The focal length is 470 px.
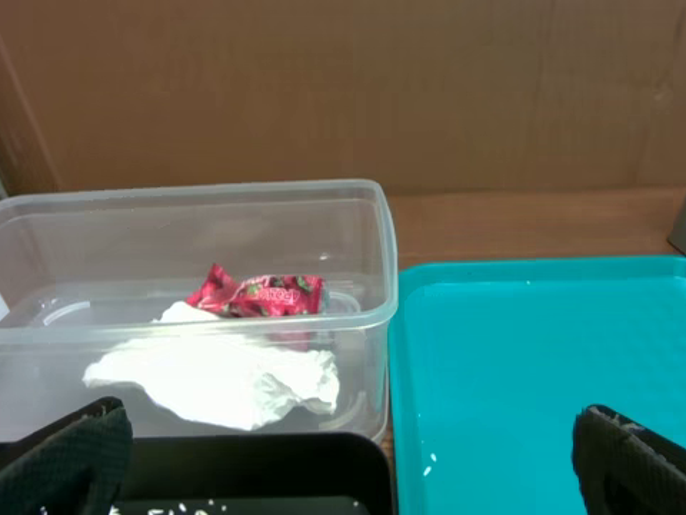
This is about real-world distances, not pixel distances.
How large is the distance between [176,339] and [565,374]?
0.845ft

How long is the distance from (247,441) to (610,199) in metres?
0.533

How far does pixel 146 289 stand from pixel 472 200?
15.40 inches

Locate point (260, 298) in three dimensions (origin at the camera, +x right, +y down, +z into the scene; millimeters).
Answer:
(-59, 29, 335)

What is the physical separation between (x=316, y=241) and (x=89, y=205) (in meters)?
0.190

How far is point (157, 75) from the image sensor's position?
555 mm

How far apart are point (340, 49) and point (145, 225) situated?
0.974ft

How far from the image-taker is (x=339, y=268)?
1.391 feet

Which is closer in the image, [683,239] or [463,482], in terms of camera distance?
[463,482]

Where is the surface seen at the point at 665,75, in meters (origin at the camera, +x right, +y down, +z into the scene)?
(0.370, -0.209, 0.519)

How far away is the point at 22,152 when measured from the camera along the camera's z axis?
618 mm

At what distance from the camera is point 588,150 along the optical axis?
0.570m

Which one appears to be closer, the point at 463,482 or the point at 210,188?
the point at 463,482

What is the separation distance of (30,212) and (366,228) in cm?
27.8

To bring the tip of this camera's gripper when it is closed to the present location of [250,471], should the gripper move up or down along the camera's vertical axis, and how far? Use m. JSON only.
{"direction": "down", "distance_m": 0.081}

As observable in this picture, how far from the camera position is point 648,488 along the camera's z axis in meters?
0.072

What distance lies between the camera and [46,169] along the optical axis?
0.628 m

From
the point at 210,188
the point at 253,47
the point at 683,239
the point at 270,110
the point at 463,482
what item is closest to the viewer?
the point at 463,482

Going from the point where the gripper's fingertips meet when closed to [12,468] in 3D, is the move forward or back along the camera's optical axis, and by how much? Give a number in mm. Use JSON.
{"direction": "back", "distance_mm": 30}

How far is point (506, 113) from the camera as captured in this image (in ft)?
1.815

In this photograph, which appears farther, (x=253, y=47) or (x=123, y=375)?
(x=253, y=47)

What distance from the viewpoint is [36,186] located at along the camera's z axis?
2.112 feet

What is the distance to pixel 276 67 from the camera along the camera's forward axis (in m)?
0.543

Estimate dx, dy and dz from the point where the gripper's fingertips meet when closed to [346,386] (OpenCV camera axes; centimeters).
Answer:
(0.1, 4.3, 18.0)

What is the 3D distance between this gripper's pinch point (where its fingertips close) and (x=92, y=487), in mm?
49

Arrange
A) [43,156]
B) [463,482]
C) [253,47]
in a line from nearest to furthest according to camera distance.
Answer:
[463,482] → [253,47] → [43,156]

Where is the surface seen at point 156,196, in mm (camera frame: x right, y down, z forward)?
(-152, -50, 383)
